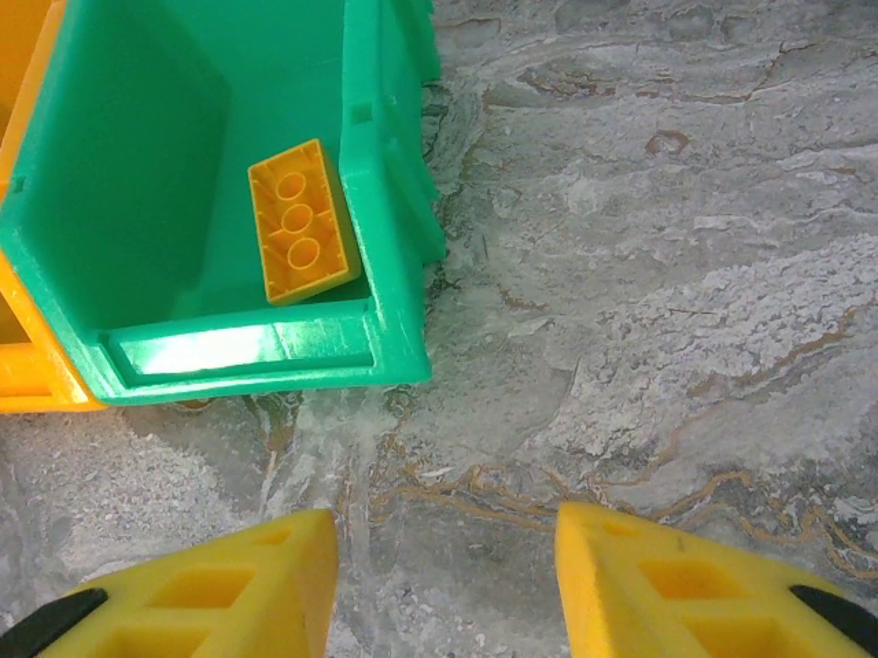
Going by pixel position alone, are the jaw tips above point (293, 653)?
Yes.
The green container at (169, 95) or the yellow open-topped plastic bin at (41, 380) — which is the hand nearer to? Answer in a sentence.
The yellow open-topped plastic bin is nearest.
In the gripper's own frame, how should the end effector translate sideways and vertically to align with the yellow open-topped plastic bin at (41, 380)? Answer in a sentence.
It's 142 mm to the left and 24 mm down.
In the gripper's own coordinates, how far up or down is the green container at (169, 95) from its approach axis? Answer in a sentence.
The gripper's vertical error to the green container at (169, 95), expressed in its own frame, is 66 mm up.
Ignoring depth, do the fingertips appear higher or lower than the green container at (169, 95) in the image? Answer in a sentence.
In the image, the fingertips appear lower than the green container at (169, 95).
